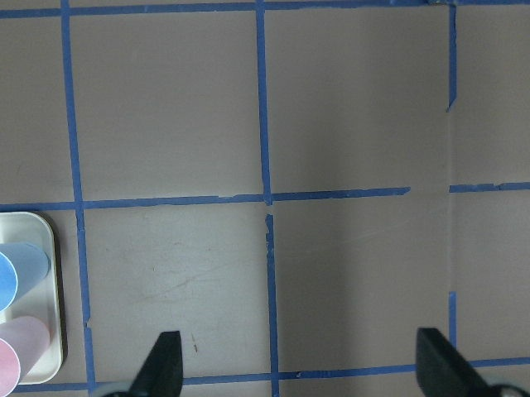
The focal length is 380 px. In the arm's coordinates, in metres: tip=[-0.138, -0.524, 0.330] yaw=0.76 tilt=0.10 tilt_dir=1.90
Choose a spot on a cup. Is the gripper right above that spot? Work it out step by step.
Cup: at (25, 264)
Where the gripper would land: (268, 237)
Offset right in the image ~ -0.280 m
Offset up in the image ~ -0.017 m
Image right, in the arm's axes = (cos(yaw), sin(yaw)) = (cos(0.76), sin(0.76)) = (0.725, 0.689)
Image up, in the arm's axes = (-sin(yaw), cos(yaw)) = (-0.689, 0.725)
Move = offset right * image right + offset up * image up = -0.280 * (0.725, 0.689) + (-0.017) * (-0.689, 0.725) = (-0.191, -0.205) m
Goal = tip + move = (-0.138, -0.524) + (-0.191, -0.205) = (-0.329, -0.729) m
Length of the move = sqrt((-0.191)**2 + (-0.205)**2) = 0.280 m
Lined up (within 0.02 m)? 0.280 >= 0.02, so no
